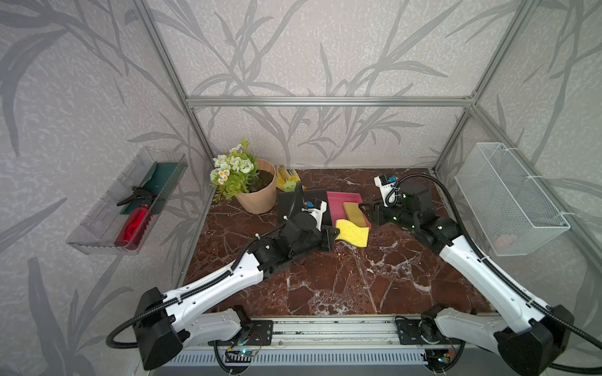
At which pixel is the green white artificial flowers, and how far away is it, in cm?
(232, 172), 81.3 cm
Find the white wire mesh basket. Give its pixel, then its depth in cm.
(521, 221), 61.9 cm
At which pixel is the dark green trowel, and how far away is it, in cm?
(163, 175), 76.0 cm
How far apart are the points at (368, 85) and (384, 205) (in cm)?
54.7
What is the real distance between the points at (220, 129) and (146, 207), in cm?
55.3
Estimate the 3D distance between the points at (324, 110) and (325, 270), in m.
0.67
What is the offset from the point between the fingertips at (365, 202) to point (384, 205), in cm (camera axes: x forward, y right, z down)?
-9.9, 3.5, 0.1
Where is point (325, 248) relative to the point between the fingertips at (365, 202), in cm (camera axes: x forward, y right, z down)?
-12.4, -13.2, 11.6
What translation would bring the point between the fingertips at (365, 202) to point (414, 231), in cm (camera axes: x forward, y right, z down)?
-20.0, 7.7, 5.6
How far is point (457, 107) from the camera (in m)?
1.00
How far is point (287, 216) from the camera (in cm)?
54.0
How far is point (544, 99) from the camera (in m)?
0.70
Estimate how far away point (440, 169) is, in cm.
124.4
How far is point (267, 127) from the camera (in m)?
1.08
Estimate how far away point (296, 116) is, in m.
1.03
